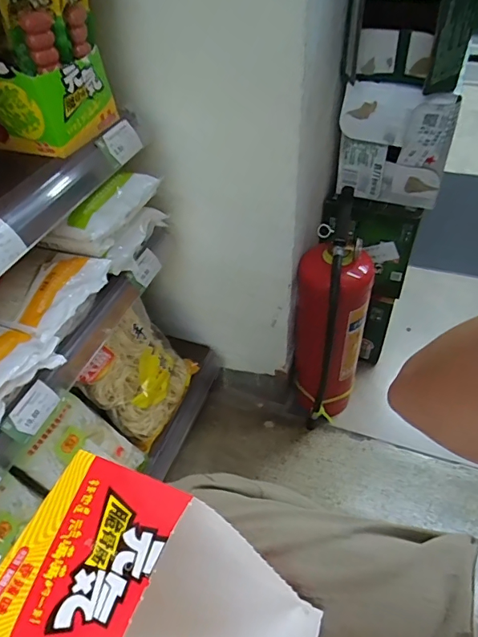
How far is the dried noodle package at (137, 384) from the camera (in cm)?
84.5
